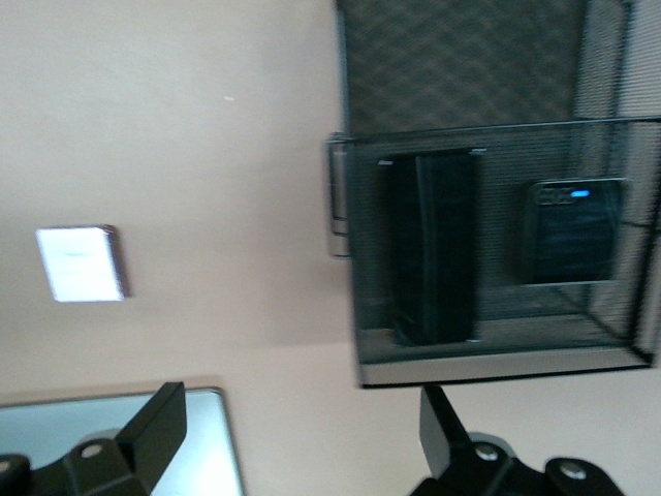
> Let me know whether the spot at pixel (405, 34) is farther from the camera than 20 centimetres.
yes
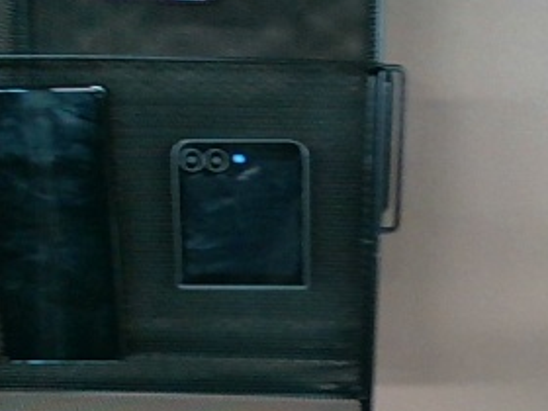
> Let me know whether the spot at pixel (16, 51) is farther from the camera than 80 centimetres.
no
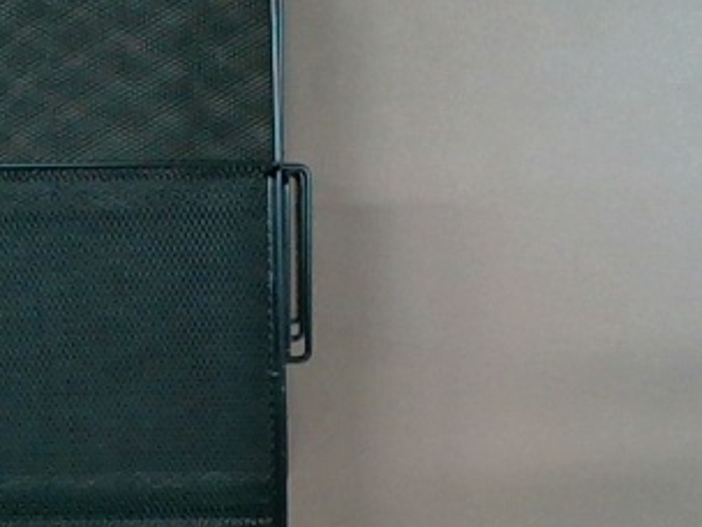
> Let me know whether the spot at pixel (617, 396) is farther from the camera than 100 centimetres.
no
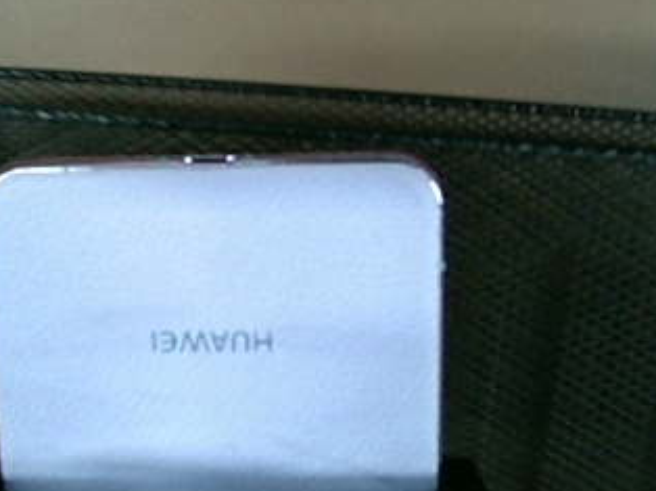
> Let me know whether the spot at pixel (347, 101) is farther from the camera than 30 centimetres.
no
